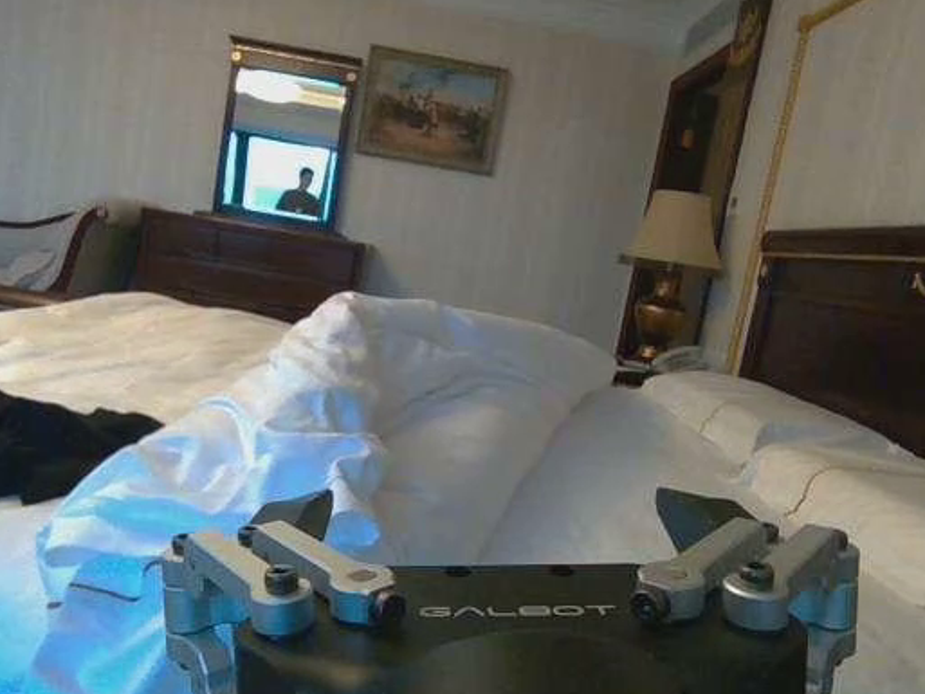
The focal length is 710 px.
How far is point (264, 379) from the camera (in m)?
0.785
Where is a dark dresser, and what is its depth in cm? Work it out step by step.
Location: (215, 260)
Endpoints: (139, 249), (357, 285)
Span in pixels = √((357 - 139)² + (285 - 249)²) = 221 px
Physical span ≈ 114.3 cm
Distance = focal length × physical span / span in pixels = 710 × 114.3 / 221 = 367.2 cm
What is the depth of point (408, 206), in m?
4.163
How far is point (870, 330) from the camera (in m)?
1.893
